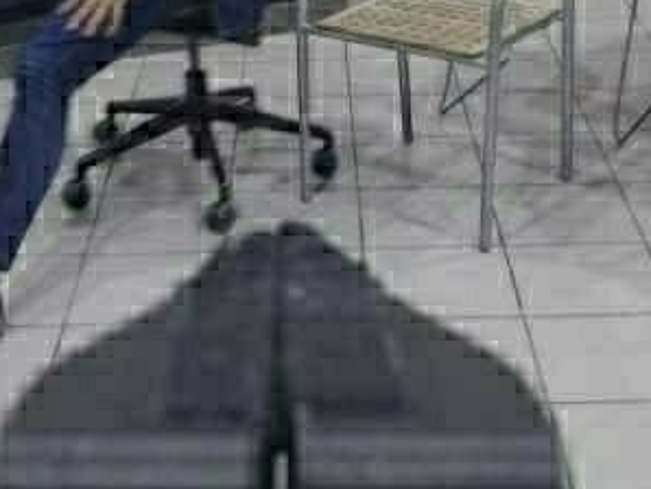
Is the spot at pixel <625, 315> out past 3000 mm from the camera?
no
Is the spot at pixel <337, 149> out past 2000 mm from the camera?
yes
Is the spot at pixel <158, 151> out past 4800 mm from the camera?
no
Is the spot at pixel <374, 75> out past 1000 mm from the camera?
yes
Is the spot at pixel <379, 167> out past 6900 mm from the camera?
no
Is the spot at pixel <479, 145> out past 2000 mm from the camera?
yes
